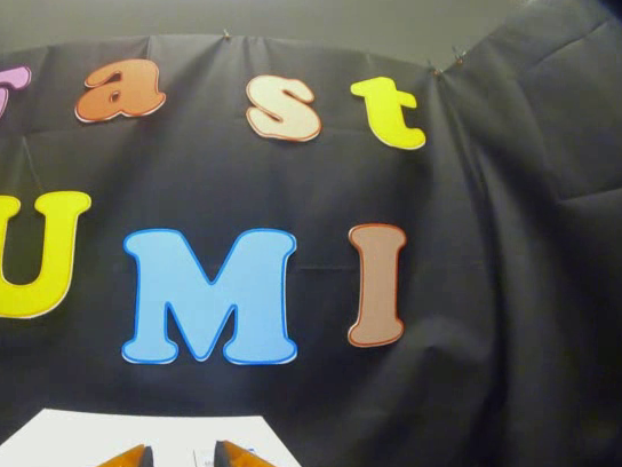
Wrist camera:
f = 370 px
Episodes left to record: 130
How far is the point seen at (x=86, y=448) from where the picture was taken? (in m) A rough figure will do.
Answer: 0.34
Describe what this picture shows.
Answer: Colorful cutout letters are fixed to a dark sheet hung on a wall, with a white surface and two orange gripper tips at the bottom edge.
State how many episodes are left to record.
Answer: There are 130 episodes left to record.
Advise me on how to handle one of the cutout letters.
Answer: Peel it off gently by the edges.
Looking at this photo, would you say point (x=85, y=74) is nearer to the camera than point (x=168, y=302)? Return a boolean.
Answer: False
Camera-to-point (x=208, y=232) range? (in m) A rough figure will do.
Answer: 0.69
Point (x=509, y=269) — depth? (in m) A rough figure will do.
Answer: 0.85
